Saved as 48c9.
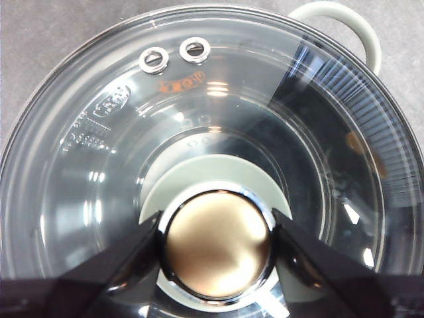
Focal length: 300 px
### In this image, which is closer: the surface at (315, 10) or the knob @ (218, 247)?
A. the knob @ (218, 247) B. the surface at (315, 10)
A

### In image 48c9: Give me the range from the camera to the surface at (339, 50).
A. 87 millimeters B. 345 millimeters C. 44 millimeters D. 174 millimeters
D

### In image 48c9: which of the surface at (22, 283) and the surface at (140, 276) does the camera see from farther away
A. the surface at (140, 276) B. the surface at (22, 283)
A

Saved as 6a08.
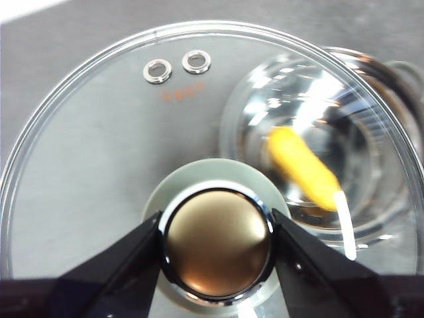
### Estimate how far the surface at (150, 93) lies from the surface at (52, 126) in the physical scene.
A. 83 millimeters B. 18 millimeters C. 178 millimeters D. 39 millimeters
C

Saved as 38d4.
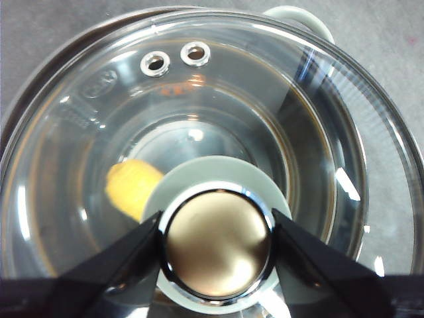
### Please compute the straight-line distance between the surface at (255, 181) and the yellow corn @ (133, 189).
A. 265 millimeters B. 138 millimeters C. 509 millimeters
B

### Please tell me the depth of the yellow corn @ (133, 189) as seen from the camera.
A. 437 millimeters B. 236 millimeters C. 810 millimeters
B

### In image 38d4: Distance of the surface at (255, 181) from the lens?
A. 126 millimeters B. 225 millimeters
A

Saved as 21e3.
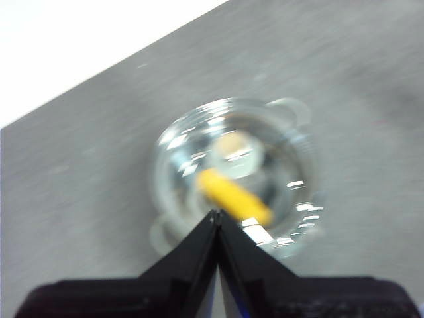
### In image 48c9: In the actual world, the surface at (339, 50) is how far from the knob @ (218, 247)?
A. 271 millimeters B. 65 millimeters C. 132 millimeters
C

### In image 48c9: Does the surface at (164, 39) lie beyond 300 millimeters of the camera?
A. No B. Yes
A

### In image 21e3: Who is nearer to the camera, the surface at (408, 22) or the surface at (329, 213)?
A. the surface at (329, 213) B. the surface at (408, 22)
A

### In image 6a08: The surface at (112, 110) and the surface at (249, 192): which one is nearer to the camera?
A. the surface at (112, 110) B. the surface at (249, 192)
B

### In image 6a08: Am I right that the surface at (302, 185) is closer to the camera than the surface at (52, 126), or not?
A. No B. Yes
B

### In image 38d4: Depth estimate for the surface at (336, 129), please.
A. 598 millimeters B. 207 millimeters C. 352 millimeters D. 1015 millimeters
B

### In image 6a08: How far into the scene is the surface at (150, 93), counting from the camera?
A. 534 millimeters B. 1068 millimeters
A

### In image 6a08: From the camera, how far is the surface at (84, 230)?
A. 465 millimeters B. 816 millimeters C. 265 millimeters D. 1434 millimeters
A

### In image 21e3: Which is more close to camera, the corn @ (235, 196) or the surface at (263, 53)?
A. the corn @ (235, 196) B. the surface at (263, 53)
A

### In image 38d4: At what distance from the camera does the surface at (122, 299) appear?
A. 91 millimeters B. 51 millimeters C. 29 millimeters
A

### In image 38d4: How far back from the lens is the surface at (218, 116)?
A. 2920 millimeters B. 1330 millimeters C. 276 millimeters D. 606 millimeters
C

